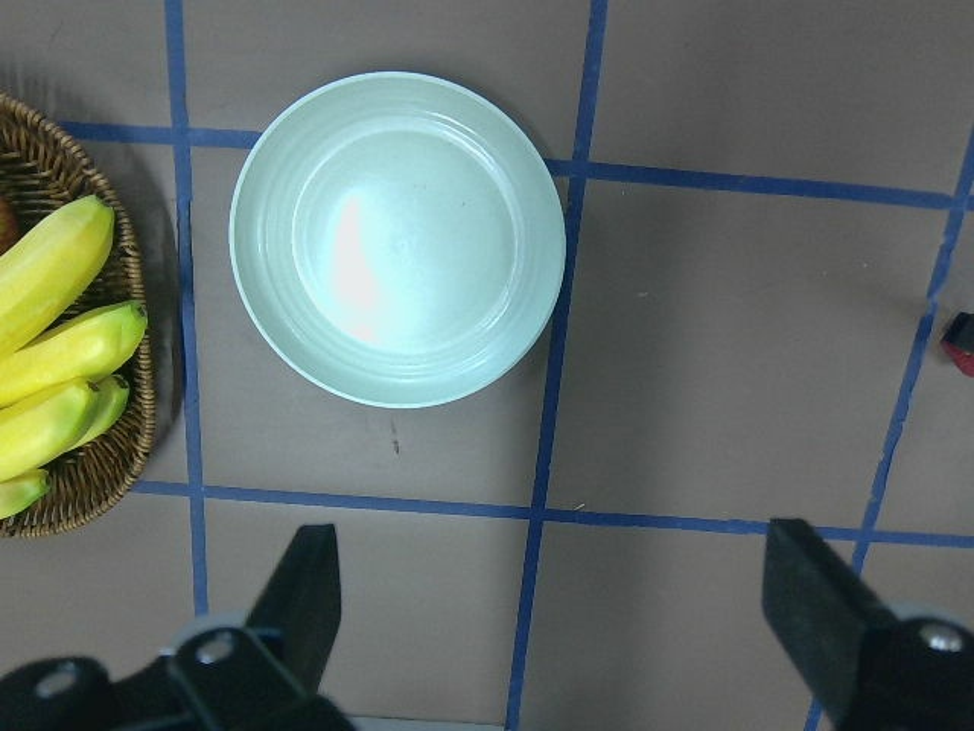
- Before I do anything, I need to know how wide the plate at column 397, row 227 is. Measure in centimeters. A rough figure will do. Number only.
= 20
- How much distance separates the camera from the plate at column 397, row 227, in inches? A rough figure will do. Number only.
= 17
